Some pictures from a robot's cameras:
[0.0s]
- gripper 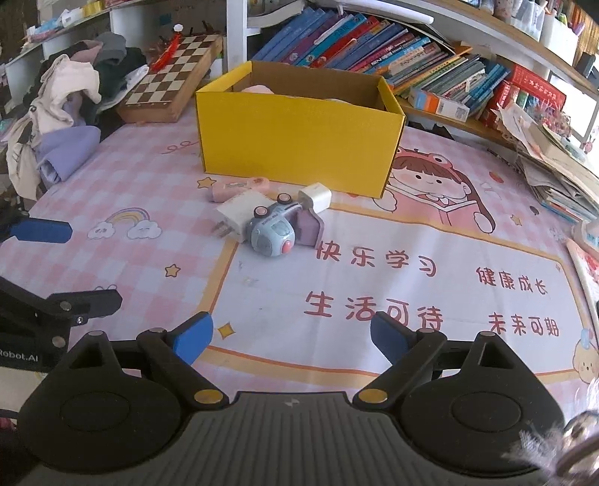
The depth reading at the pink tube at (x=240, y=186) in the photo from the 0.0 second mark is 315 mm.
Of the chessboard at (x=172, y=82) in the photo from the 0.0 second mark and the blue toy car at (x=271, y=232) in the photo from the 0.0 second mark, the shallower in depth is the blue toy car.
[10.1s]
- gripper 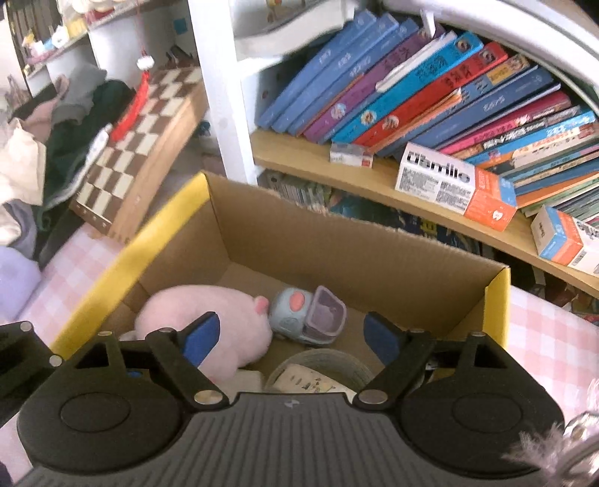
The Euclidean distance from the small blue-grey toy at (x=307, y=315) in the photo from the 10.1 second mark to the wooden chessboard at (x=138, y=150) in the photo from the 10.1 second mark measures 295 mm.
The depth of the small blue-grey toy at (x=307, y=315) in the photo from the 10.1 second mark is 212 mm.
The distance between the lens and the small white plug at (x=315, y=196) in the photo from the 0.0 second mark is 299 mm.
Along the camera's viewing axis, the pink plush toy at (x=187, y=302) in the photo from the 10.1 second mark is 170 mm out.
